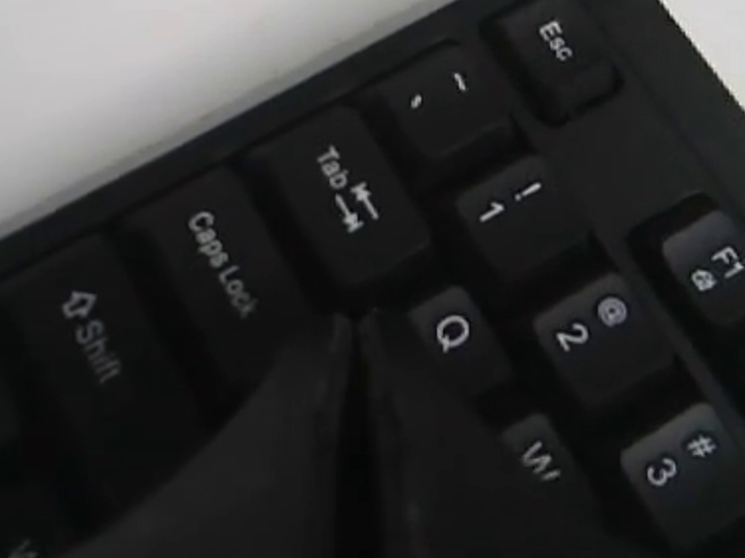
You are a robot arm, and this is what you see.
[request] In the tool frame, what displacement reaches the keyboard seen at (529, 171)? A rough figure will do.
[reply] right: 1 in / up: 1 in / forward: 1 in
